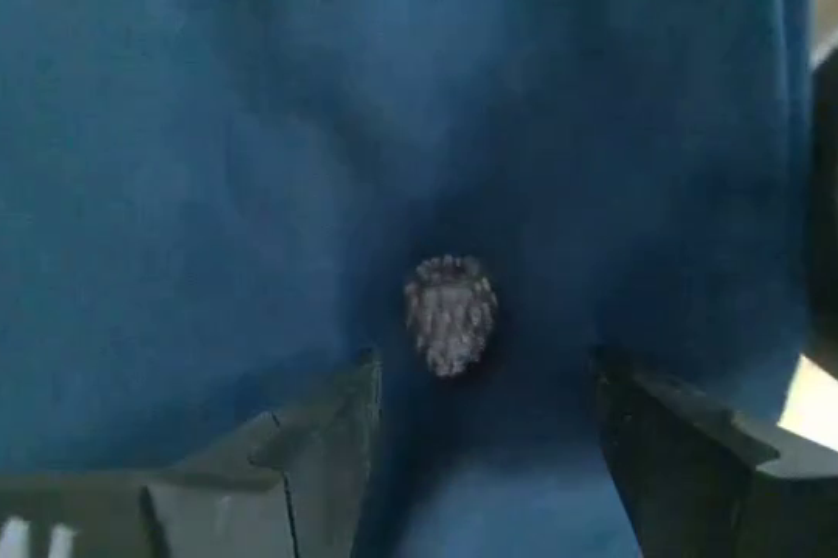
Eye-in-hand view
Getting the TCP in line with the small dark bumpy berry at column 449, row 315 takes 9 mm left and 10 mm up.
